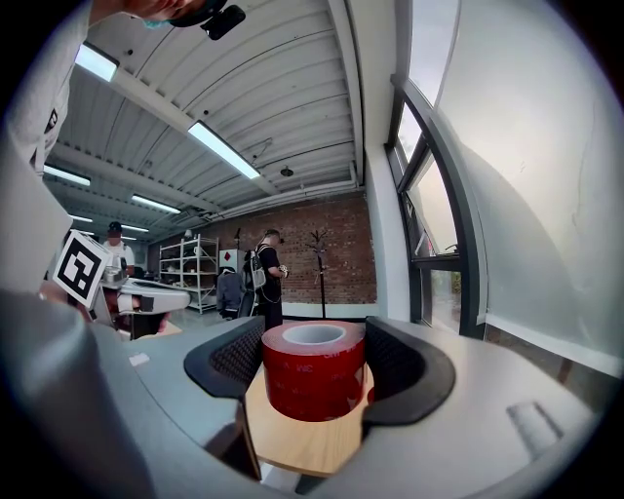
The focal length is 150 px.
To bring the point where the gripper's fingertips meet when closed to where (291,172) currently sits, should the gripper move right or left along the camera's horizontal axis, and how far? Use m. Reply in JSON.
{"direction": "left", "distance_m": 0.313}

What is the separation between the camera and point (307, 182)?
123.03 inches

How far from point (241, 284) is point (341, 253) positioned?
78.04 inches

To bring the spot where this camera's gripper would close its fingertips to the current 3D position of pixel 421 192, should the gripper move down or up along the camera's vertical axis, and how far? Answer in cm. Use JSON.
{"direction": "up", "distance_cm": 59.8}

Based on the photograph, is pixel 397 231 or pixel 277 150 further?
pixel 277 150

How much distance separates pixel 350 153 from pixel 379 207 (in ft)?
4.284

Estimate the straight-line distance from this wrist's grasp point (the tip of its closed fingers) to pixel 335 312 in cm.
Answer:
292.9

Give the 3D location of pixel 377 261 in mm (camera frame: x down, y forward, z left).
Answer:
(214, 2132, -999)

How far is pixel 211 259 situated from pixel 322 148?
3.833 metres

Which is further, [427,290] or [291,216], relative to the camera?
[291,216]

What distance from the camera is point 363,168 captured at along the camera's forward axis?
93.24 inches

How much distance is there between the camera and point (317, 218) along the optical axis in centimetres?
303.7

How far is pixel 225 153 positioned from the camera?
152.5 centimetres

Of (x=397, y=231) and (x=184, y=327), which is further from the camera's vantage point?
(x=184, y=327)

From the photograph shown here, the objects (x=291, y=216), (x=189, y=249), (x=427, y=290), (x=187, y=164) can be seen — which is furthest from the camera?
(x=189, y=249)

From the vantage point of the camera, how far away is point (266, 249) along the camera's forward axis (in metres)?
1.679

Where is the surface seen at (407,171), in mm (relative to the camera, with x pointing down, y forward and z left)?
(-727, 1162, -897)

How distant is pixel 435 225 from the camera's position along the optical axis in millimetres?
1084

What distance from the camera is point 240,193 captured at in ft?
10.795

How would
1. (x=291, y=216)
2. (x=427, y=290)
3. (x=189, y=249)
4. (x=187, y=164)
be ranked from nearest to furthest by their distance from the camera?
(x=427, y=290), (x=187, y=164), (x=291, y=216), (x=189, y=249)

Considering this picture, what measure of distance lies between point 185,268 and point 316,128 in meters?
5.096

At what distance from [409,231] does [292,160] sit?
2.152m

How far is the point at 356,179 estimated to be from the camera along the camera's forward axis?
8.129 ft

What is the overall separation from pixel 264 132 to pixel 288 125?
342 mm

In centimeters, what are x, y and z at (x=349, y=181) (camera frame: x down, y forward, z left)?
(-117.5, 245.0, -66.2)

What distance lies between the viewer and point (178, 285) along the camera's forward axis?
11.880 ft

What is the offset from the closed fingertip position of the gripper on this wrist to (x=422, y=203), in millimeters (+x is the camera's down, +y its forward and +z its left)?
(-498, 1131, -1108)
